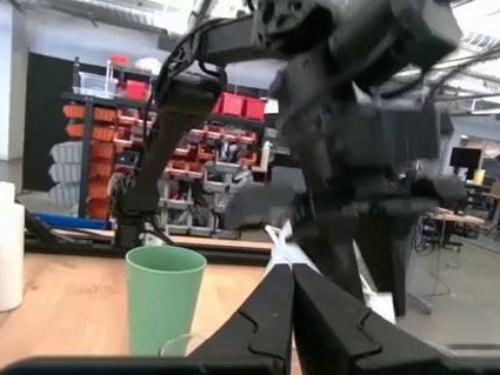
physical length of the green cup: 10.9 centimetres
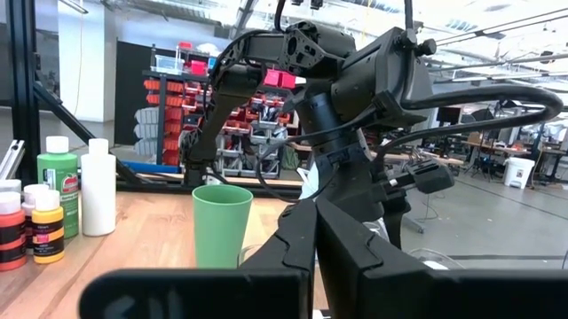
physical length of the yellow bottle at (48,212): 10.1 centimetres
